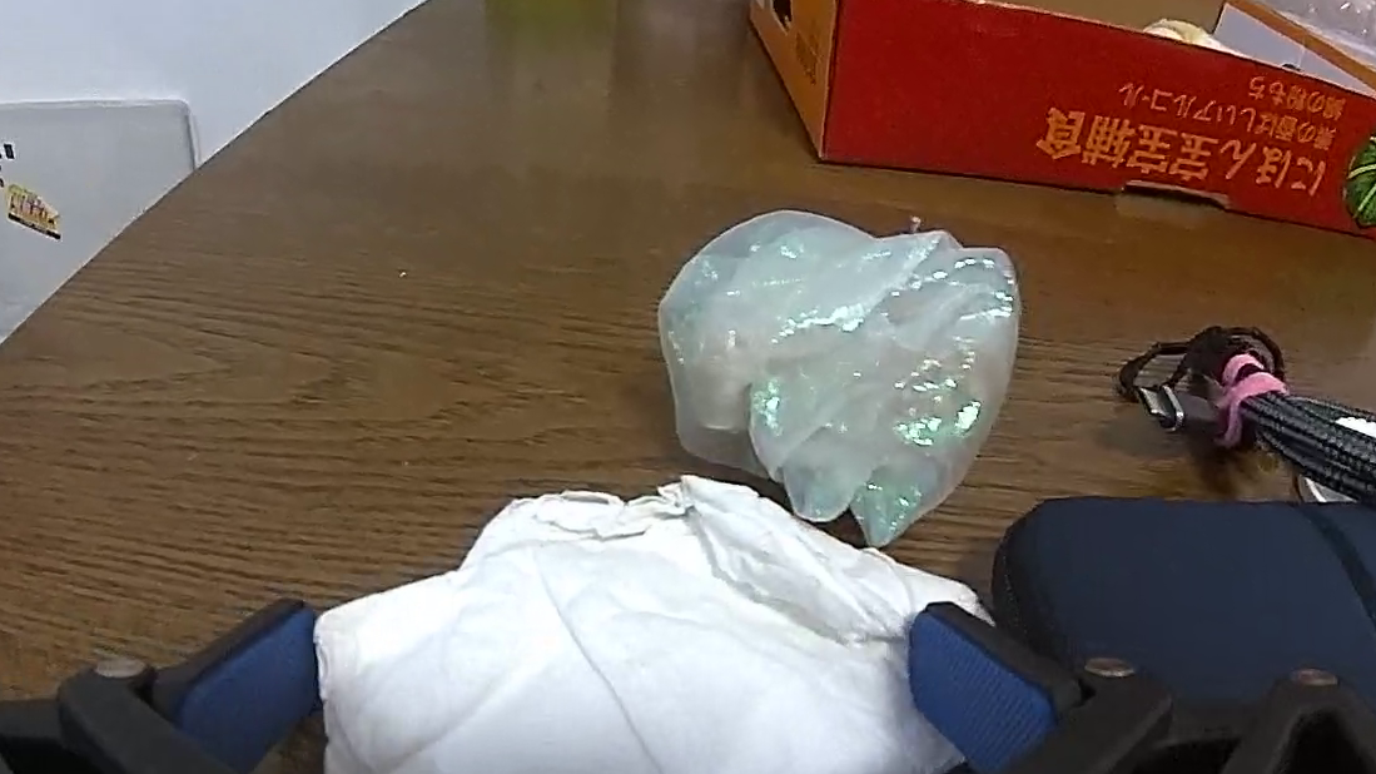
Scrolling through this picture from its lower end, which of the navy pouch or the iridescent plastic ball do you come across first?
the navy pouch
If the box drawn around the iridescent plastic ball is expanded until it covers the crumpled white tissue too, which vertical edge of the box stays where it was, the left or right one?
right
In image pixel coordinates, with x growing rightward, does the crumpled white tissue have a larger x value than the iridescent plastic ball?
no
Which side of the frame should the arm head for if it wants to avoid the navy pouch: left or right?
left
